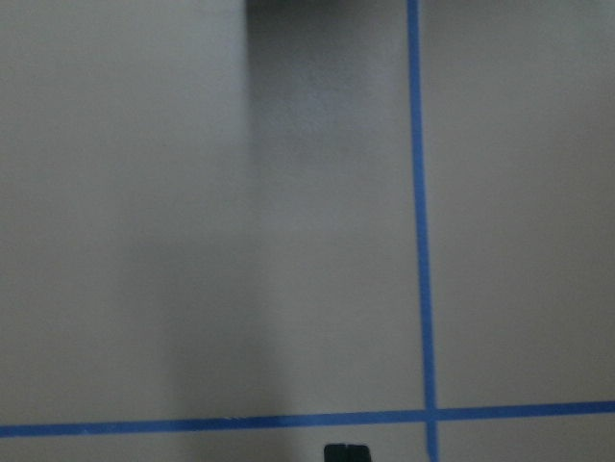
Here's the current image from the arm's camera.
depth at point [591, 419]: 37 centimetres
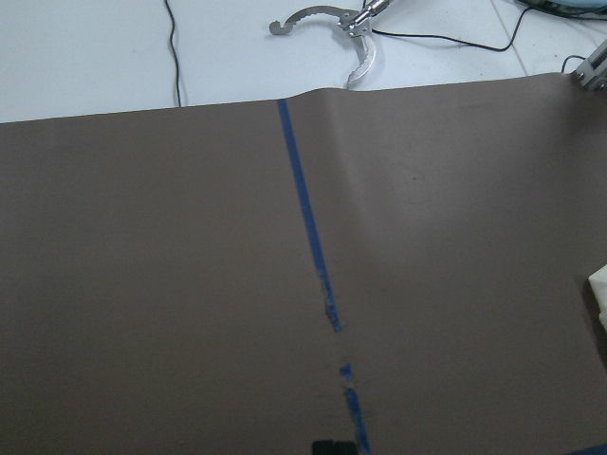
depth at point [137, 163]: 45 centimetres
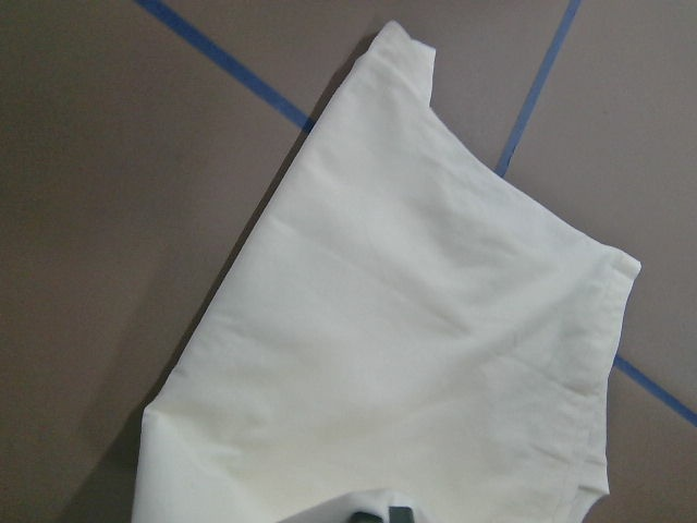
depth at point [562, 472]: 38 centimetres
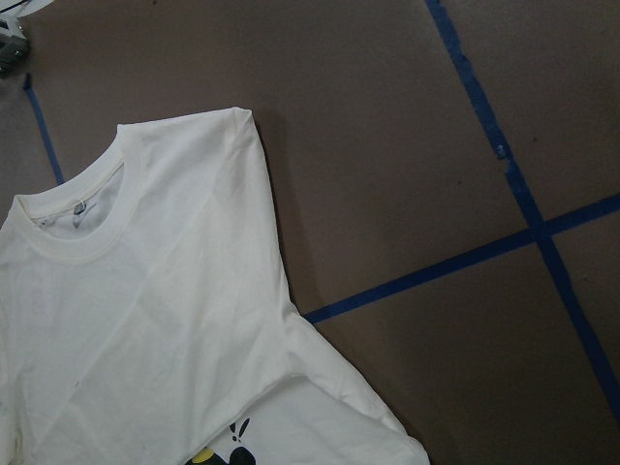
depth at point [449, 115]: 32 centimetres
